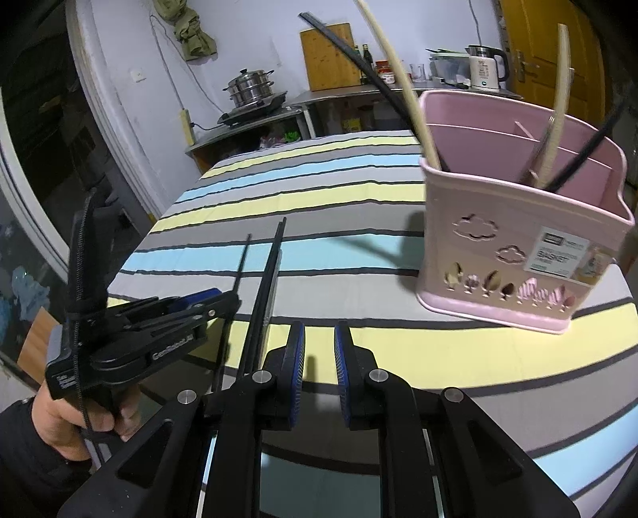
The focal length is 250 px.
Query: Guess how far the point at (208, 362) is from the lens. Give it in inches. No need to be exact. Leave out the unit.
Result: 7
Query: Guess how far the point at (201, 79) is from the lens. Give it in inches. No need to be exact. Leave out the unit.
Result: 46
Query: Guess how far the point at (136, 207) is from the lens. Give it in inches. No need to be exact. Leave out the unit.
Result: 61
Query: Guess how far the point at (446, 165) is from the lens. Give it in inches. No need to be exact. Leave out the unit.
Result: 5
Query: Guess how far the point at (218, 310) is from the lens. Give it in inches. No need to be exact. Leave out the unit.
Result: 8
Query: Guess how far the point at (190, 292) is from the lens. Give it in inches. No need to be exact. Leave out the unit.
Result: 10
